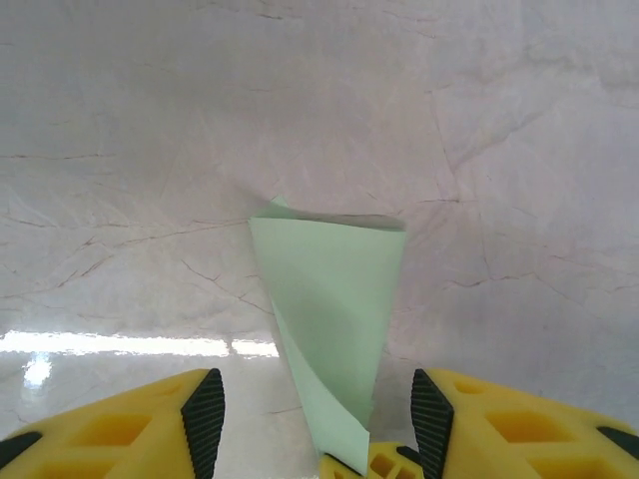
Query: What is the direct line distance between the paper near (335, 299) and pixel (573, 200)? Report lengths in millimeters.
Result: 167 mm.
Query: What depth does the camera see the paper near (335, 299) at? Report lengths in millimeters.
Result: 193 mm.
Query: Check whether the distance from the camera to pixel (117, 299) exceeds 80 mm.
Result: Yes.
